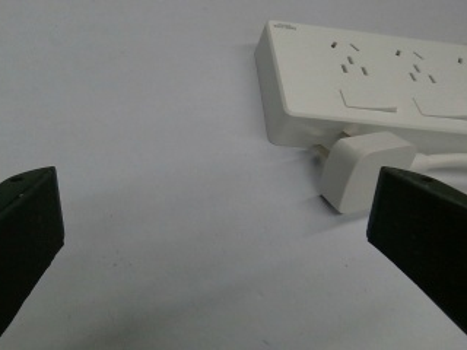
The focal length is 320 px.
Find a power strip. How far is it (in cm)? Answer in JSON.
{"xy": [352, 83], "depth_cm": 18.0}
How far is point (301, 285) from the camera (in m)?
0.137
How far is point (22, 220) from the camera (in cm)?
7.4
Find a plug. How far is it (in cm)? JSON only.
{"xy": [365, 152], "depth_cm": 13.6}
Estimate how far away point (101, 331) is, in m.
0.118
